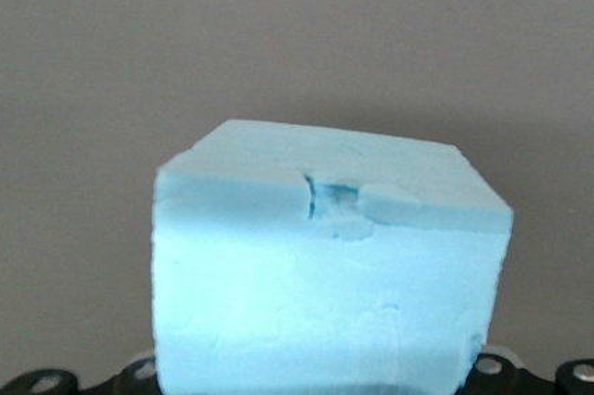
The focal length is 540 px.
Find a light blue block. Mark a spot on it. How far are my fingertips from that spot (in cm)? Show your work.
Where the fingertips would meet: pixel (330, 340), depth ≈ 16.4 cm
Light blue block: pixel (327, 259), depth ≈ 9.1 cm
Forward = object depth - fingertip depth = 9.1 - 16.4 = -7.3 cm
Right of the fingertips ≈ 0.4 cm
Down from the fingertips ≈ -4.2 cm
Straight-line distance = √(forward² + right² + down²) = √((-7.3)² + 0.4² + (-4.2)²) = 8.4 cm
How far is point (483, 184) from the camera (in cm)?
10.7
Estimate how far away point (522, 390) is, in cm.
11.6
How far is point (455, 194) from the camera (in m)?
0.097
